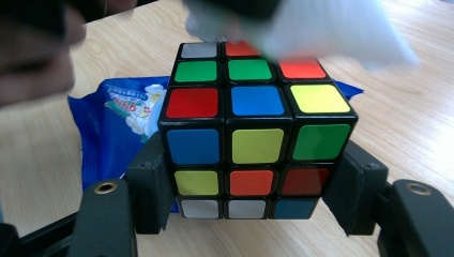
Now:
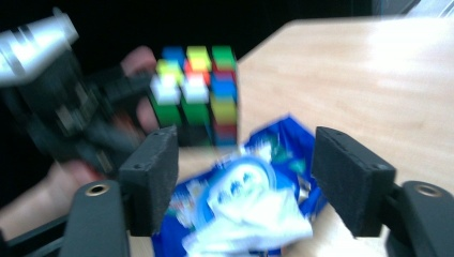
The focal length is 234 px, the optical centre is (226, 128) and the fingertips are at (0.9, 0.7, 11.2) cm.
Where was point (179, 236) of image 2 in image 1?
[127, 139]
